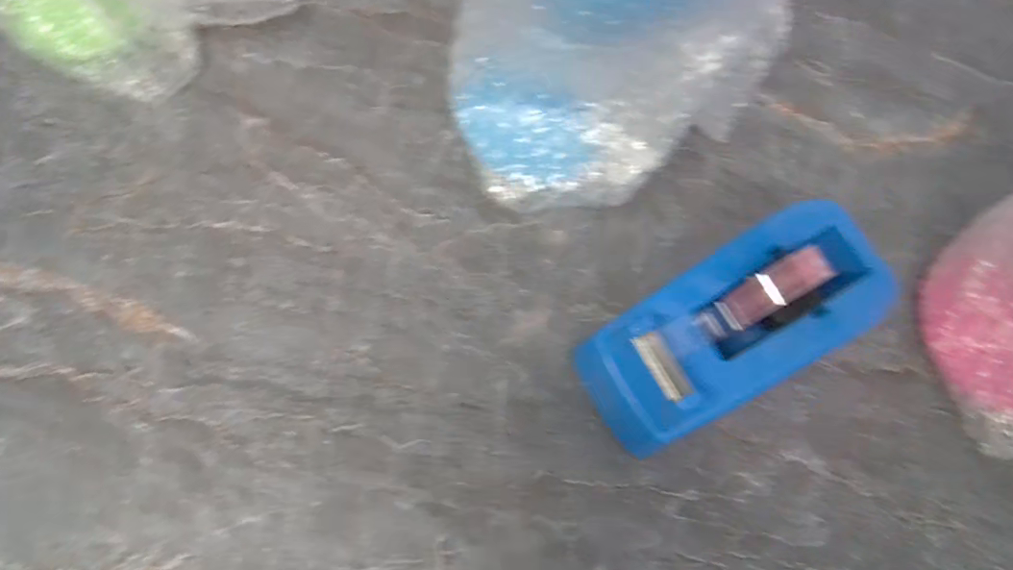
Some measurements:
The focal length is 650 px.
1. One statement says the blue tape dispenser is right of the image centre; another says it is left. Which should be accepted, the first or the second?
the first
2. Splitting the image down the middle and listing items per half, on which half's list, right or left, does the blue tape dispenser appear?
right
